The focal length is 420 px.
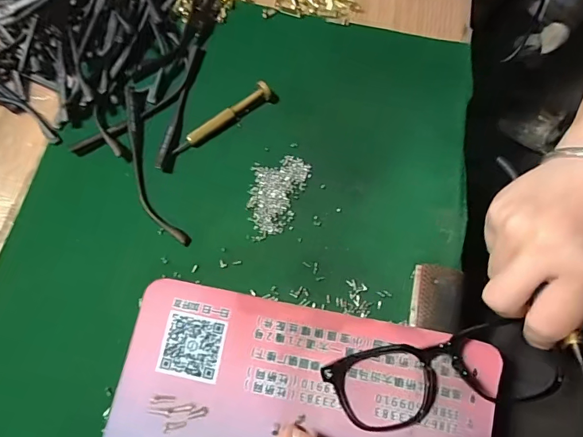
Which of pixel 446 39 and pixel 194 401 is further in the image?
pixel 446 39

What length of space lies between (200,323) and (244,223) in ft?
0.250

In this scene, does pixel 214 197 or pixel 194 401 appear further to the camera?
pixel 214 197

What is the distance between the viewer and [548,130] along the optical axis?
122.0cm

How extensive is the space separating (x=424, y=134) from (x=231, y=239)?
0.566ft

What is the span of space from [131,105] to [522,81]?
1230mm

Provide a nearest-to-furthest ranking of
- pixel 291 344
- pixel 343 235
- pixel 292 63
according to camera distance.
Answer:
pixel 291 344 < pixel 343 235 < pixel 292 63

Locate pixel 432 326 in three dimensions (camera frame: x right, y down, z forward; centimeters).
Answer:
(9.2, 7.1, 28.3)

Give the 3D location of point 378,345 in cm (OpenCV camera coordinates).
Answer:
(5.5, 8.2, 27.5)

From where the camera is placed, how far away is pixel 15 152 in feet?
0.997

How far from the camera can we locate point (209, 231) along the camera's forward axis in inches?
11.66

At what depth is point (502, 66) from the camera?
3.949ft

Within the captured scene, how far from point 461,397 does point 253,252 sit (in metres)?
0.160

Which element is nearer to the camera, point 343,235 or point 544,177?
point 544,177

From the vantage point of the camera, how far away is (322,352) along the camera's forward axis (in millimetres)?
272

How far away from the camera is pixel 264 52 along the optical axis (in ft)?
1.169

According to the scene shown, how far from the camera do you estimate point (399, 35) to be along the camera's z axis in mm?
368

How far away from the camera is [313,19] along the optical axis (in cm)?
36.2

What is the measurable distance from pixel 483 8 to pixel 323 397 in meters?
1.234

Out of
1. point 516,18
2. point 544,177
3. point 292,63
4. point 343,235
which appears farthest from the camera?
point 516,18

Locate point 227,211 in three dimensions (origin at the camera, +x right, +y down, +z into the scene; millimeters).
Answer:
(-47, -5, 303)

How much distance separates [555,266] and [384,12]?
262 millimetres

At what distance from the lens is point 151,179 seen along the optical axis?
30.3 centimetres
